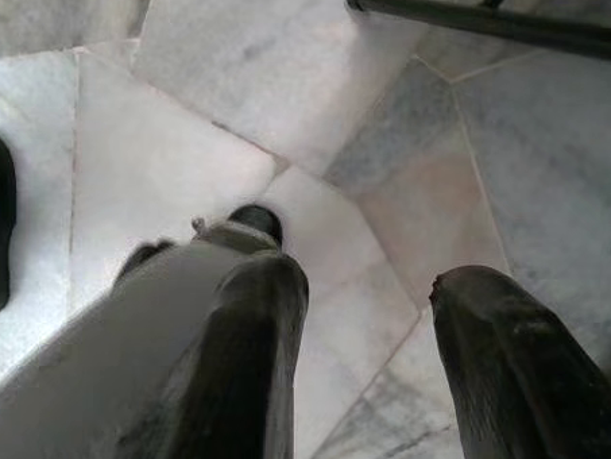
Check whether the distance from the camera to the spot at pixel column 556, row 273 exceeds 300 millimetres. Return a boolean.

true

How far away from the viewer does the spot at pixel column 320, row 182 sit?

About 61.6 centimetres from the camera.

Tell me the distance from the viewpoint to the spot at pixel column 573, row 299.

64.8 centimetres.

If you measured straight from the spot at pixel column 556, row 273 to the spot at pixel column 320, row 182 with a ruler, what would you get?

Approximately 31.1 centimetres.

